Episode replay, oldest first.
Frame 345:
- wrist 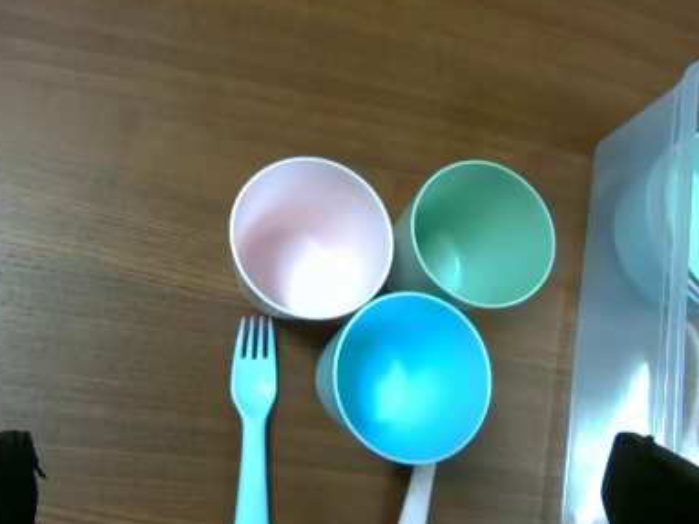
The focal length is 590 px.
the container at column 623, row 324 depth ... 13.7 inches
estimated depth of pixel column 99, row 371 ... 12.3 inches
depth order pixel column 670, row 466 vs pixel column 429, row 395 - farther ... pixel column 429, row 395
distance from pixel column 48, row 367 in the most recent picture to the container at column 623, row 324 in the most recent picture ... 12.6 inches
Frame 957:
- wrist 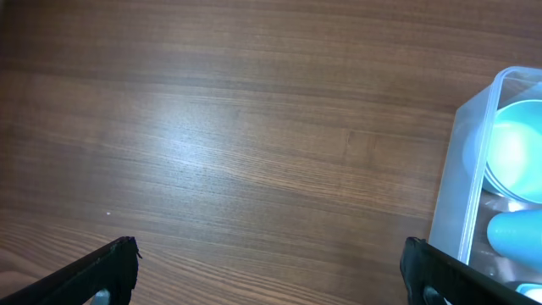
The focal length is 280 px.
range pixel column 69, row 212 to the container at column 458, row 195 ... 20.6 inches
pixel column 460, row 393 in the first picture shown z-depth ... 11.4 inches
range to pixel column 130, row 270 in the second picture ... 3.6 inches
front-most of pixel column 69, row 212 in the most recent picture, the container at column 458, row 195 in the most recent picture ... the container at column 458, row 195 in the most recent picture
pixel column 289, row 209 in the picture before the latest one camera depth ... 12.5 inches
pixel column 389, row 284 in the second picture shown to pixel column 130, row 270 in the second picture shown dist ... 13.9 inches
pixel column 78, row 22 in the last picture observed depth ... 18.4 inches
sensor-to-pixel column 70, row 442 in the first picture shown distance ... 11.8 inches
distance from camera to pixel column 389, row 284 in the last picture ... 13.9 inches
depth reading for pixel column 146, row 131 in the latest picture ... 16.5 inches
